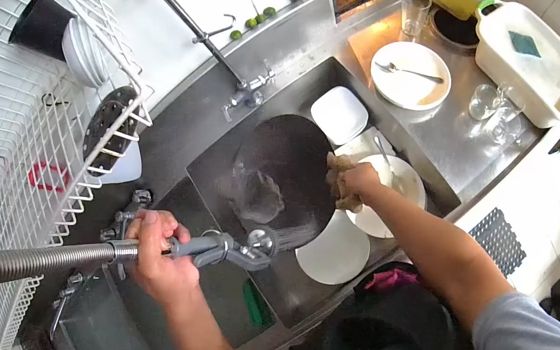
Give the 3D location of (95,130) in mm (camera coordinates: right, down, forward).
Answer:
(-244, -69, 318)

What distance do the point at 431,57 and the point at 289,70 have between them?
427 mm

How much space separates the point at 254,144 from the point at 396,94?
471 mm

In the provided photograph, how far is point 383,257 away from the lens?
0.777 meters

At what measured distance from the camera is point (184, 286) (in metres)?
0.301

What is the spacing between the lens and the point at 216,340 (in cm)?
33.4

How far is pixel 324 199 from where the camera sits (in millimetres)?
777

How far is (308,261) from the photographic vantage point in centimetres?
82.5

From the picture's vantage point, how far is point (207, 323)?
1.079 feet

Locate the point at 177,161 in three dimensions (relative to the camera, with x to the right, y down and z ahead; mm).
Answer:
(-305, -48, 817)

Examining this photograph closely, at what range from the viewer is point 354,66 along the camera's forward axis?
2.566 ft

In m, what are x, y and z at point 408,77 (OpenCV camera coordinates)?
(0.359, -0.296, 0.731)

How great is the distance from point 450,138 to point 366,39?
38.6 cm

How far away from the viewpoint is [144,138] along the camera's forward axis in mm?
768

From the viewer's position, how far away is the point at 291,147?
0.815 meters
